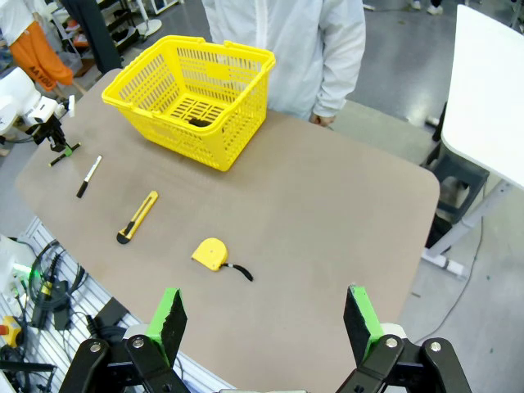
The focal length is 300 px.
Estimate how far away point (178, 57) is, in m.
0.713
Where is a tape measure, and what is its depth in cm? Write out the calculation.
Position in the image: (211, 252)
Edges: (199, 245), (251, 277)
Size in the image = √((251 - 199)² + (277 - 245)²) = 61 px
True size ≈ 12.1 cm
Distance = focal length · true size / size in the image = 300 · 12.1 / 61 = 59.5 cm
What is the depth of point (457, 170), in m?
1.187
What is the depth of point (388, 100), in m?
1.933
